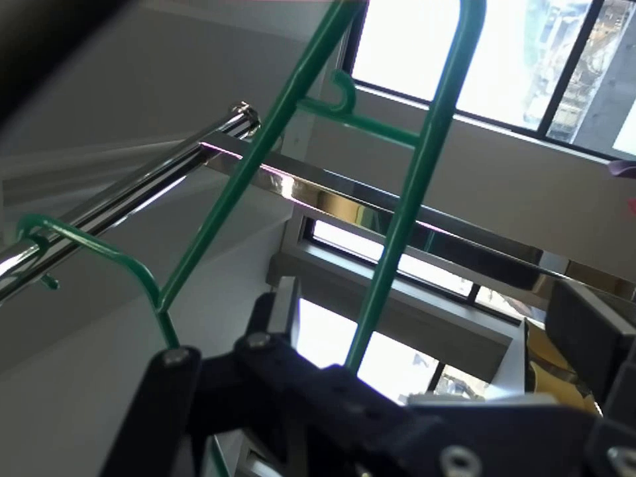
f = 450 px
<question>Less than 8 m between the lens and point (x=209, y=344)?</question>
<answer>Yes.</answer>
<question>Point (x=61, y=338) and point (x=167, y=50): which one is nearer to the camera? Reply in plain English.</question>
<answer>The closer one is point (x=167, y=50).</answer>
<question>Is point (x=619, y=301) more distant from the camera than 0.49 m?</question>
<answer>No.</answer>
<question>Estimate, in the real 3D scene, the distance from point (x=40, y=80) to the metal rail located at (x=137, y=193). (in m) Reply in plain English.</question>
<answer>1.02 m</answer>
